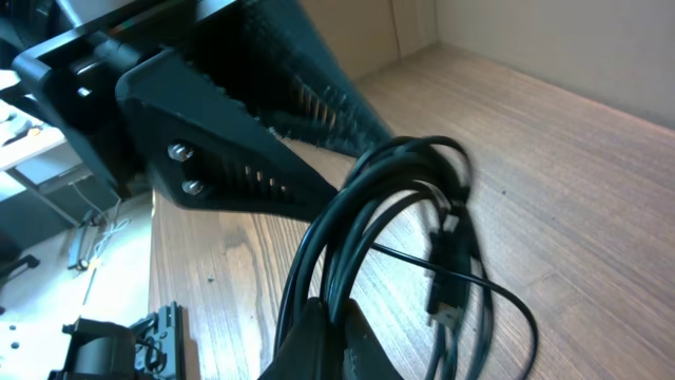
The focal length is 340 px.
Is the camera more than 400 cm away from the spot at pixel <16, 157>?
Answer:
Nope.
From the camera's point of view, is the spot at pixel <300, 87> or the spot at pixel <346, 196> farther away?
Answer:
The spot at pixel <300, 87> is farther.
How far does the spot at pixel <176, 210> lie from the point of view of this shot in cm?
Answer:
The camera is 69.9 cm from the spot at pixel <176, 210>.
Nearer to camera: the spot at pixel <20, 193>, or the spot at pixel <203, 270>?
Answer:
The spot at pixel <203, 270> is closer to the camera.
